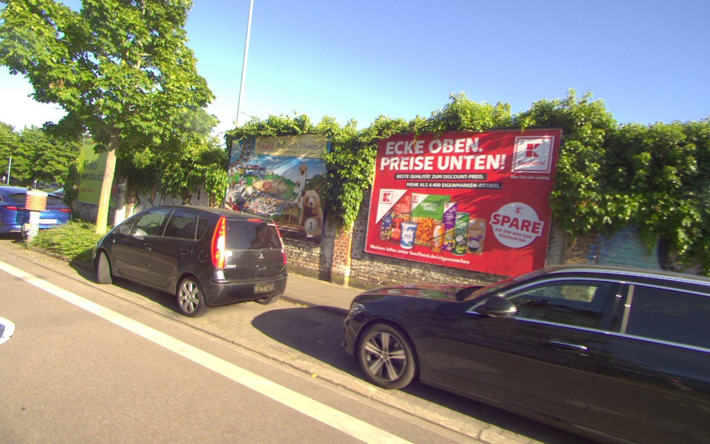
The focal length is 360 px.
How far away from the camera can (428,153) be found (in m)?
7.43

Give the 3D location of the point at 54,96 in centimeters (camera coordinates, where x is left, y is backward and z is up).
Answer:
(641, -775, 276)

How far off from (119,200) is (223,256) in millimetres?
10176

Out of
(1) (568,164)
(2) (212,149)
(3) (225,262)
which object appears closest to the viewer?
(3) (225,262)

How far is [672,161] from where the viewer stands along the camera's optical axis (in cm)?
536

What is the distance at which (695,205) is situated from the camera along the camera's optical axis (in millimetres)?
5239

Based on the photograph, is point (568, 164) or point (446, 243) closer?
point (568, 164)

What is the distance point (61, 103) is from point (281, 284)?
6657mm

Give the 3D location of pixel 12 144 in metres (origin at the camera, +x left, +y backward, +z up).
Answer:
(59.38, -62.89, 14.55)

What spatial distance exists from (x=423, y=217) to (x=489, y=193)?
134cm

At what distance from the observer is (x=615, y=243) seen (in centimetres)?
584

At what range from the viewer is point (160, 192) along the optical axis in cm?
1221

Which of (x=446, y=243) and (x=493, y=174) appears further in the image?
(x=446, y=243)

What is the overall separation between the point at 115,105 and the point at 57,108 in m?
2.70

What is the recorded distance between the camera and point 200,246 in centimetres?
517

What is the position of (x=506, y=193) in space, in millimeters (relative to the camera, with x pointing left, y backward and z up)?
(-2739, -6658, 677)

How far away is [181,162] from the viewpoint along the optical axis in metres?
11.5

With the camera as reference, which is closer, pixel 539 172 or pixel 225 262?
pixel 225 262

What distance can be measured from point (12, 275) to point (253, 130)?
18.5ft

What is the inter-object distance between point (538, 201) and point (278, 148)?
6.30 metres

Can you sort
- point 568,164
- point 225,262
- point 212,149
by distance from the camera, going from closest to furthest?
point 225,262
point 568,164
point 212,149

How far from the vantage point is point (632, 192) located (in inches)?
222

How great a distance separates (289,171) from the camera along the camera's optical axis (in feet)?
30.6
